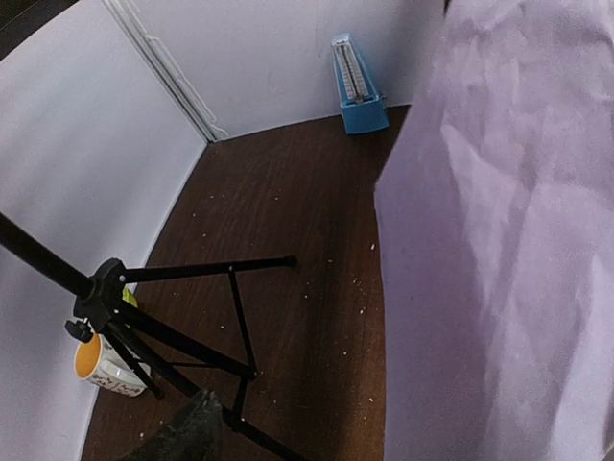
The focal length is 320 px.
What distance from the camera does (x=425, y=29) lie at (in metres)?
0.550

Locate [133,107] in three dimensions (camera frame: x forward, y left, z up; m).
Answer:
(0.675, 0.452, 0.331)

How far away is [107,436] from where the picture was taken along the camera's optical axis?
450 millimetres

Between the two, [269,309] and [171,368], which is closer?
[171,368]

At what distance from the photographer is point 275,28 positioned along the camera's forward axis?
2.026 feet

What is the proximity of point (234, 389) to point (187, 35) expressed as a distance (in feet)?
2.576

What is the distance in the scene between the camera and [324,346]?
0.422m

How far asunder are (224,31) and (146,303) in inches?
25.15

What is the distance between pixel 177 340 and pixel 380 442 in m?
0.257

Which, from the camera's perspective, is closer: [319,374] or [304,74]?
[319,374]

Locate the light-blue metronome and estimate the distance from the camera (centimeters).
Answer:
[357,86], 58.5 centimeters

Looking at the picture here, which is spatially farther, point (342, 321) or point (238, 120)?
point (238, 120)

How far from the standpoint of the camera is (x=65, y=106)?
1.668 feet

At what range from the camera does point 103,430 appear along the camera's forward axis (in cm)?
46.2

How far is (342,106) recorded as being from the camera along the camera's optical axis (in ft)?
2.015

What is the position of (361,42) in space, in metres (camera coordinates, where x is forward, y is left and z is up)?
(0.614, -0.101, 0.431)

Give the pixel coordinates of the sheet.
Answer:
(508, 240)

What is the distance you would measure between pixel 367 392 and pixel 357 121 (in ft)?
1.653

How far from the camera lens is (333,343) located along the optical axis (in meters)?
0.420
